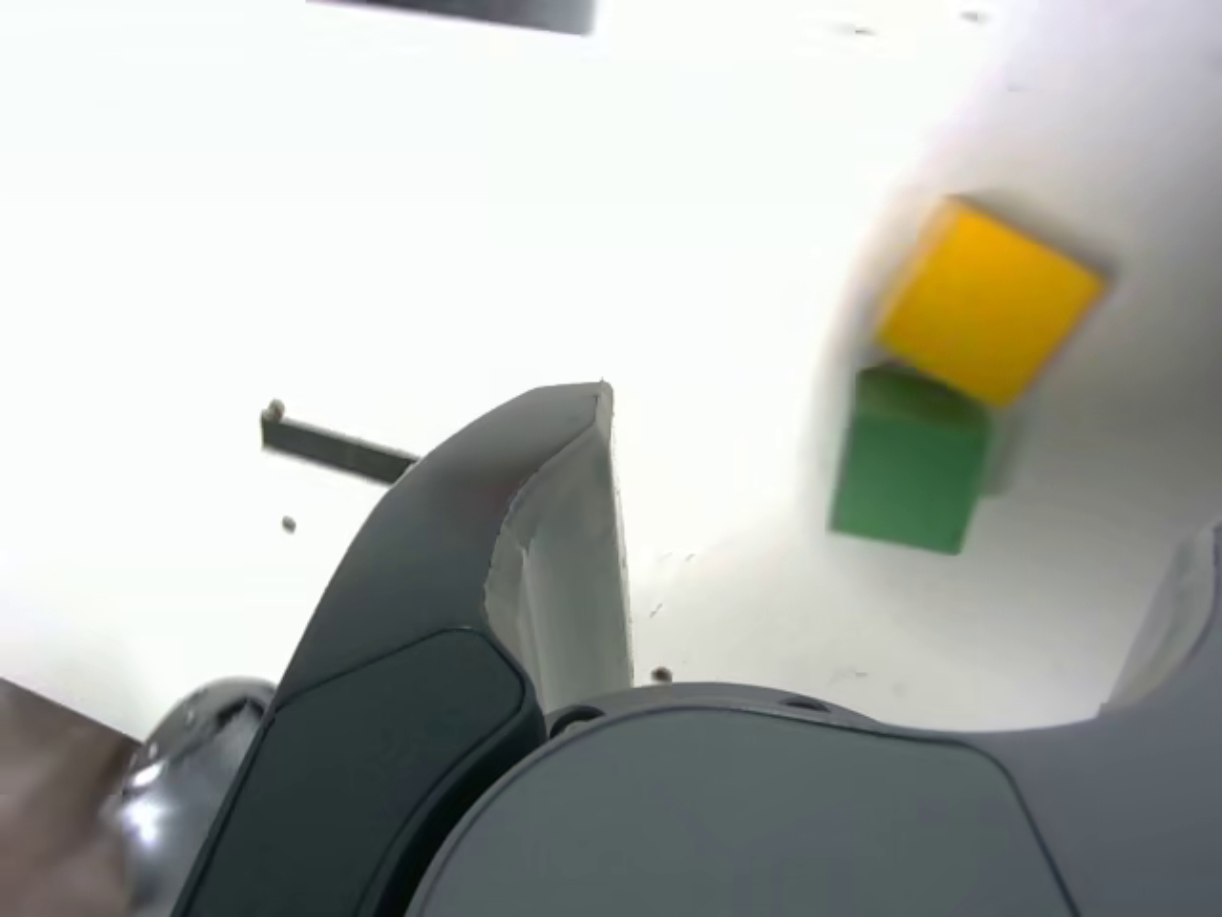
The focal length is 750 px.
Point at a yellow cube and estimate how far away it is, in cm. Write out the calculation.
Location: (982, 306)
Edges: (946, 383), (1025, 237)
Apparent span = √((1025 − 946)² + (383 − 237)²) = 166 px
Physical span ≈ 4.1 cm
Distance = focal length × physical span ÷ apparent span = 750 × 4.1 ÷ 166 = 18.5 cm
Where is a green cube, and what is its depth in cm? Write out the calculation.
Location: (909, 486)
Edges: (844, 445), (983, 472)
Apparent span = √((983 − 844)² + (472 − 445)²) = 142 px
Physical span ≈ 3.9 cm
Distance = focal length × physical span ÷ apparent span = 750 × 3.9 ÷ 142 = 20.6 cm
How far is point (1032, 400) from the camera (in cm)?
23.5
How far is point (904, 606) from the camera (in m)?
0.279
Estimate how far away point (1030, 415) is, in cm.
23.7
